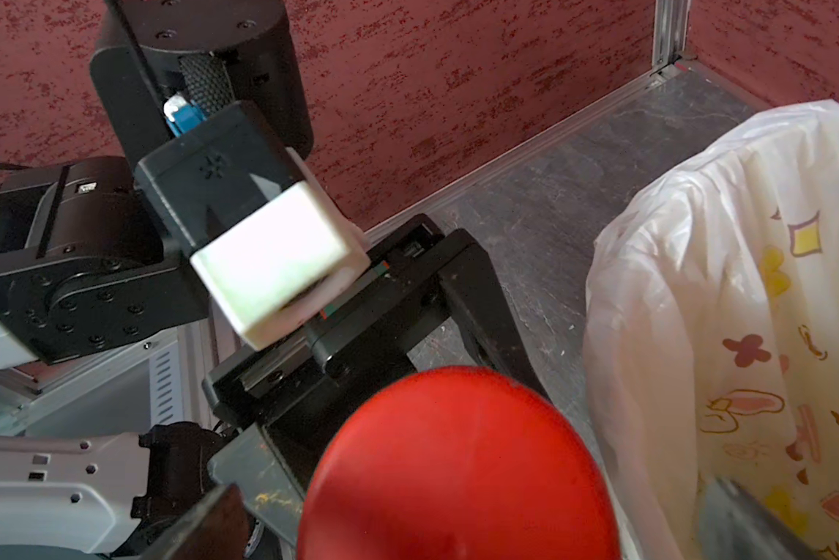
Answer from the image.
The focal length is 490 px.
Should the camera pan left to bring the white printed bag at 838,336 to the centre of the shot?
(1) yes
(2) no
(2) no
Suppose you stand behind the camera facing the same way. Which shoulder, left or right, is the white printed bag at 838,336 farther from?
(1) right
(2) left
(2) left
